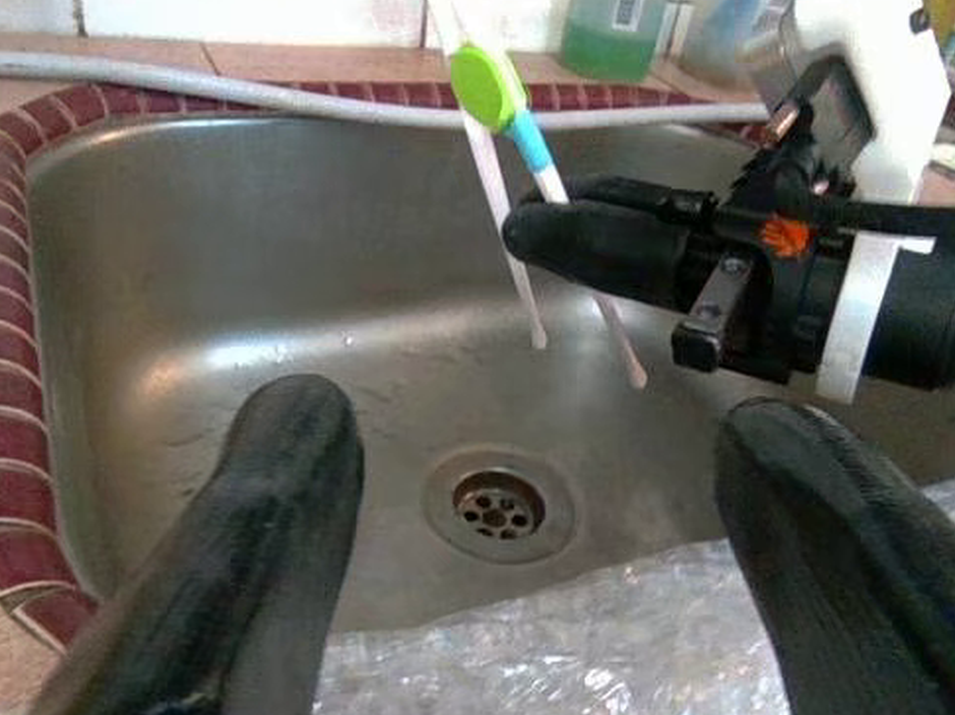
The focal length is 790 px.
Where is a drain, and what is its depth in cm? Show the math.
Position in the image: (497, 503)
Opposite edges: (424, 505), (572, 505)
Size in the image = 572 - 424 = 148 px
Actual size ~ 8.4 cm
Depth = focal length * actual size / size in the image = 790 * 8.4 / 148 = 44.8 cm
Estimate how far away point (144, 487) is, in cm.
36.8
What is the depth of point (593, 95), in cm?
48.4
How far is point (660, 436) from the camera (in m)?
0.504
